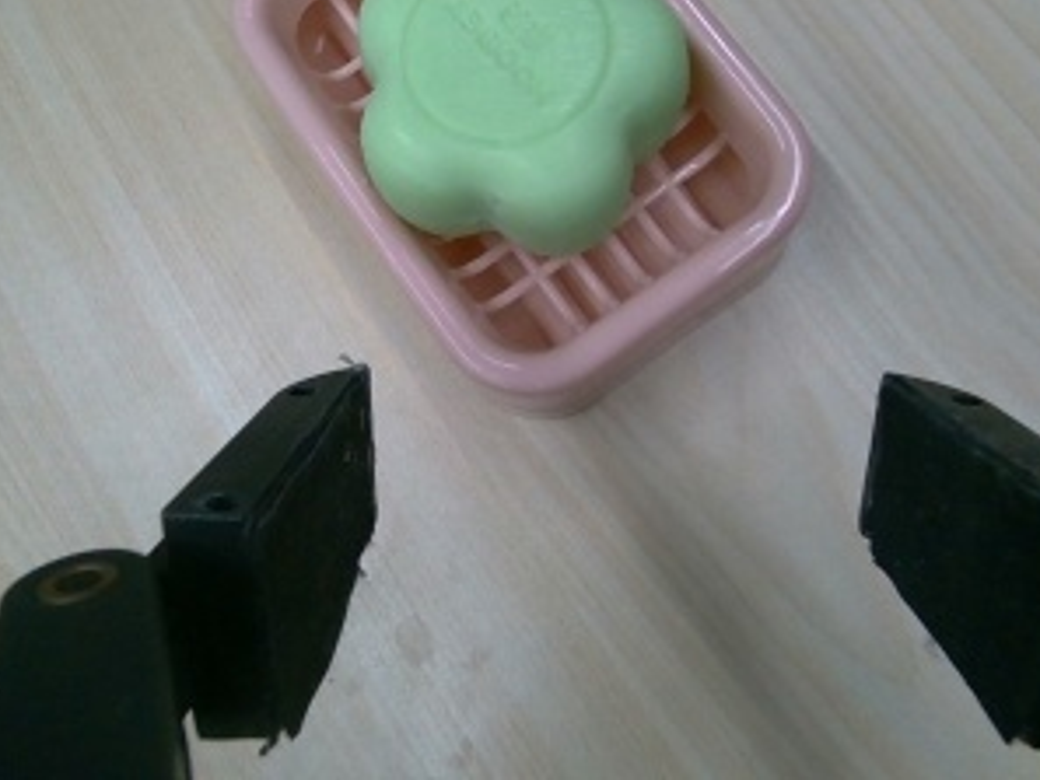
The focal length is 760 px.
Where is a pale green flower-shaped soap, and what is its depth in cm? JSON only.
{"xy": [523, 50], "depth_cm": 13.8}
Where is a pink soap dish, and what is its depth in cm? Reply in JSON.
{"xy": [548, 323], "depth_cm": 17.1}
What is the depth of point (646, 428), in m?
0.178
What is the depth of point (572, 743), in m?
0.170
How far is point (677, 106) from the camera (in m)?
0.147
